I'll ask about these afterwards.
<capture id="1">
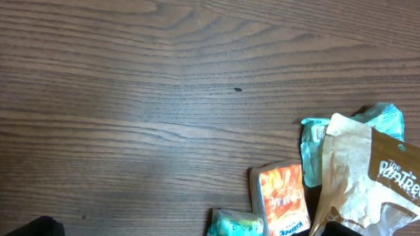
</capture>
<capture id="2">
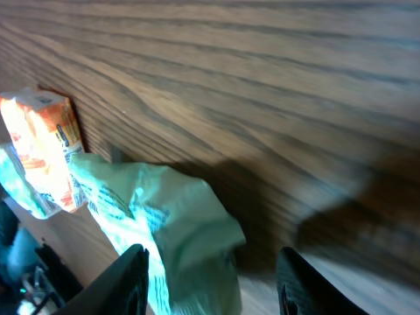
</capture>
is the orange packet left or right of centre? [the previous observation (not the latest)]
right

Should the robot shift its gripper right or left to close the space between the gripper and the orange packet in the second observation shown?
left

